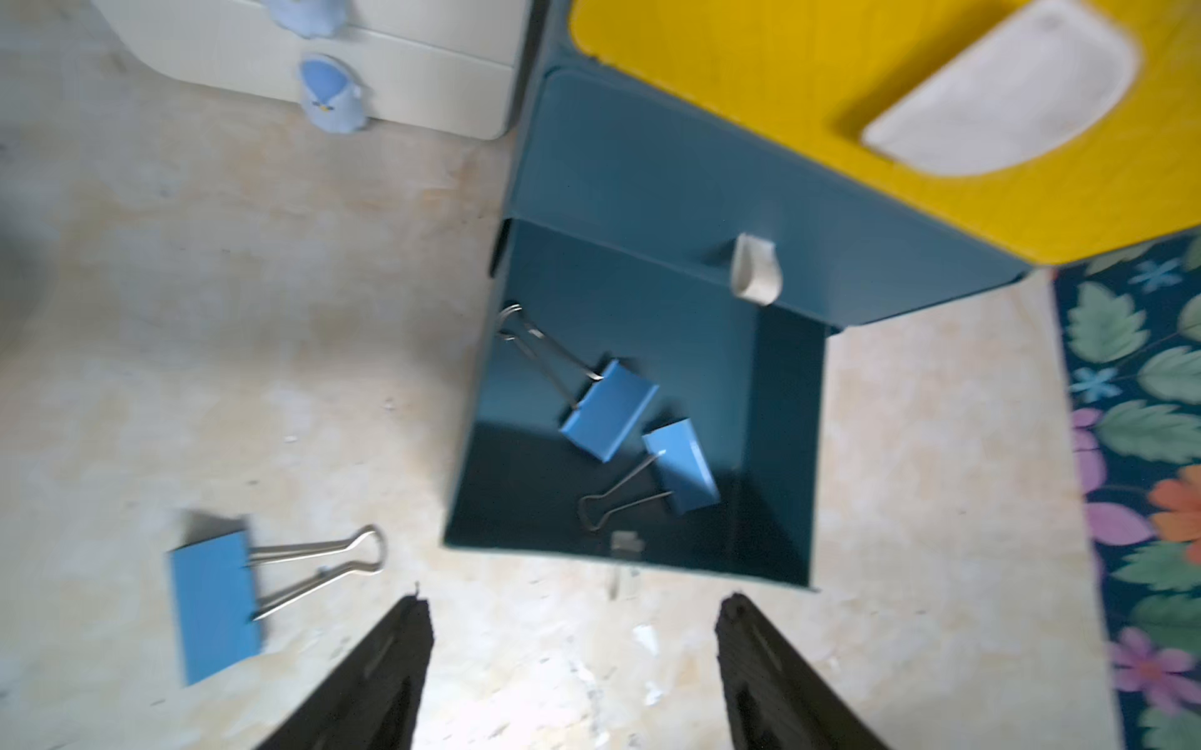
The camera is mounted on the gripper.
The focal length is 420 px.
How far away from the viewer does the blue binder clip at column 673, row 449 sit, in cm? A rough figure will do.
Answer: Approximately 26 cm.
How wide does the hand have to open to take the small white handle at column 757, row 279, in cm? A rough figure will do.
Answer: Approximately 2 cm.
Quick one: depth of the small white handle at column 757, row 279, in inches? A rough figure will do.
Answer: Approximately 6 in.
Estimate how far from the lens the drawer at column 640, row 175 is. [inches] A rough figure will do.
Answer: Approximately 5 in.
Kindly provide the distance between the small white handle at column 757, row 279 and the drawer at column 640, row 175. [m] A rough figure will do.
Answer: Approximately 0.06 m.
